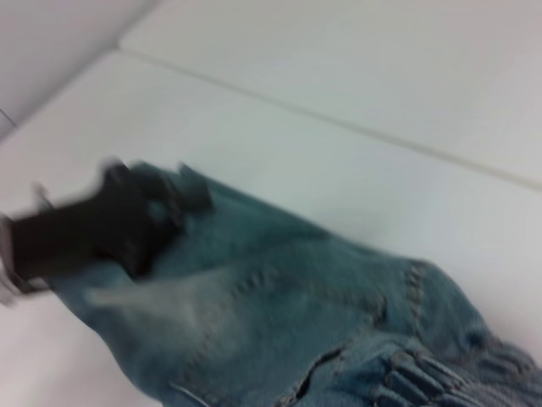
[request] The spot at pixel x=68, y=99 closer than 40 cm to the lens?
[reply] no
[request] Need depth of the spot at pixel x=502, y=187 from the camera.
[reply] 38.9 cm
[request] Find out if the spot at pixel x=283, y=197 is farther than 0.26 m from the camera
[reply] yes
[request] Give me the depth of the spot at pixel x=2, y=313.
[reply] 50.7 cm
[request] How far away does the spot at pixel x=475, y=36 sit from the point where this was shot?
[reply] 49.8 cm
